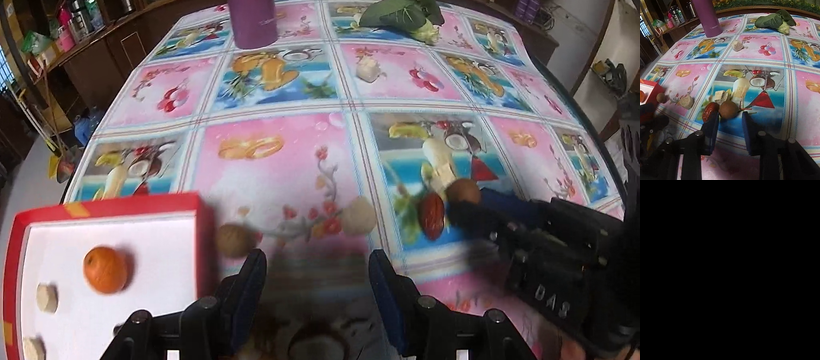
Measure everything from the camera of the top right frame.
the point at (730, 80) z-depth (cm) = 17.4
deeper of the brown fruit at (728, 109) and the point at (700, 57) = point at (700, 57)
the point at (750, 27) z-depth (cm) = 31.3
